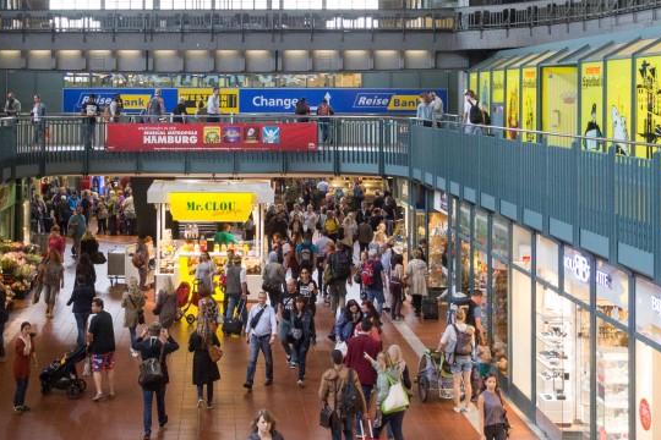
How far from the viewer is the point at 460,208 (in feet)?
81.1

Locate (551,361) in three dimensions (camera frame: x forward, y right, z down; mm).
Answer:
(17730, 2896, 1868)

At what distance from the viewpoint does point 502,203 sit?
1916cm

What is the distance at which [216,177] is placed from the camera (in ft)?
105

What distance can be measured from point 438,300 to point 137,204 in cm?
1520

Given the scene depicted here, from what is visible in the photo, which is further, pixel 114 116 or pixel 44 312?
pixel 114 116

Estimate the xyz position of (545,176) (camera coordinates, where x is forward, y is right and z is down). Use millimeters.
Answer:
(16669, 2645, -537)

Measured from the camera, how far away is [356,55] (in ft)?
126

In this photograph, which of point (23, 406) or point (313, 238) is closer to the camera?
point (23, 406)

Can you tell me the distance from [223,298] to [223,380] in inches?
200

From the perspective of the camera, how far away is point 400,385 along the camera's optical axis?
616 inches

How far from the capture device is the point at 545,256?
17810 millimetres

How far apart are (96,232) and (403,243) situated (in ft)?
42.9

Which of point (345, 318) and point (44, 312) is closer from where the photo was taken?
point (345, 318)

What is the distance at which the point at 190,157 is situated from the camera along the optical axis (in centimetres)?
3174

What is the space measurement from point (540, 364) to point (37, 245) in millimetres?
23155

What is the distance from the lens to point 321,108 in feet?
124

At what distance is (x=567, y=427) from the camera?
17.0 meters

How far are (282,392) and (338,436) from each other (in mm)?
4782

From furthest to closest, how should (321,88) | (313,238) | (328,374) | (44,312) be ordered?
(321,88)
(313,238)
(44,312)
(328,374)

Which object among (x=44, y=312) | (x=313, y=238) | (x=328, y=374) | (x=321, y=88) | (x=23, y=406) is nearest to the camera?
(x=328, y=374)

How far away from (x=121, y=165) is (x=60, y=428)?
15134mm

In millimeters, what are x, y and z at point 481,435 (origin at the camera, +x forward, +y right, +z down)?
(17511, 1965, 2833)
